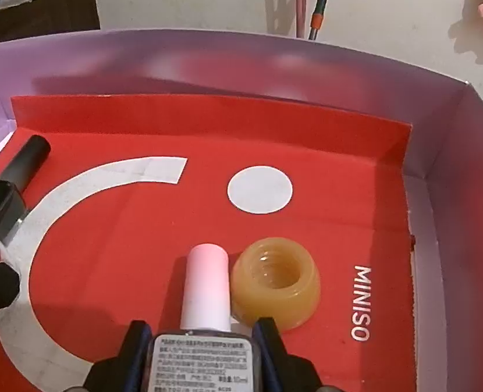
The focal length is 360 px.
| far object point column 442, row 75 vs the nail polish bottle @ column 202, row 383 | point column 442, row 75 |
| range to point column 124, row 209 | 6.7 inches |
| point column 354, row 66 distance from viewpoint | 6.5 inches |
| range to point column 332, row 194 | 7.0 inches |
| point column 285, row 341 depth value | 4.9 inches |
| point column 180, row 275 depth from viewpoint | 5.7 inches |
